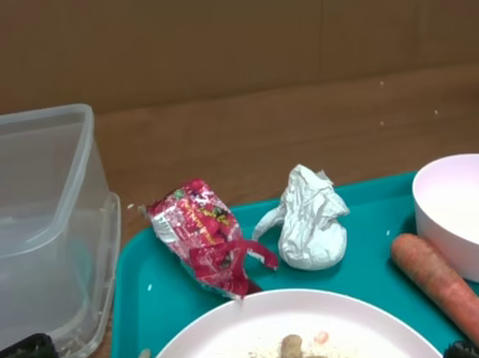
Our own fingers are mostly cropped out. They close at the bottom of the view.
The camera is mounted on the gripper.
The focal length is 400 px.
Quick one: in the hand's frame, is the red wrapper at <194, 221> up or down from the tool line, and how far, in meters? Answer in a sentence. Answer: For the arm to point straight at the red wrapper at <194, 221>, its up/down shift in gripper coordinates is 0.075 m down.
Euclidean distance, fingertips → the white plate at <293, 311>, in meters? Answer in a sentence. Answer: The separation between the fingertips and the white plate at <293, 311> measures 0.181 m.
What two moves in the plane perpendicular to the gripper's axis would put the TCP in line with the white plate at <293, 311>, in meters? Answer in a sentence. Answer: To center the white plate at <293, 311> on the tool axis, the gripper moves 0.028 m right and 0.106 m down.
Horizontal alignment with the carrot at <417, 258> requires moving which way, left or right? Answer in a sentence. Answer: Relative to the gripper, the carrot at <417, 258> is on the right.
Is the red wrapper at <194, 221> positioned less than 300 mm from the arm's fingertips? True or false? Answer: True
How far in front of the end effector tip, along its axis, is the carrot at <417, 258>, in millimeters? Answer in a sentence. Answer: The fingertips would draw level with the carrot at <417, 258> after a forward move of 167 mm.
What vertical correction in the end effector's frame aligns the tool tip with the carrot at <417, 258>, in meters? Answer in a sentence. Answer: The TCP, moving up or down in the tool frame to center on the carrot at <417, 258>, needs to go 0.079 m down.
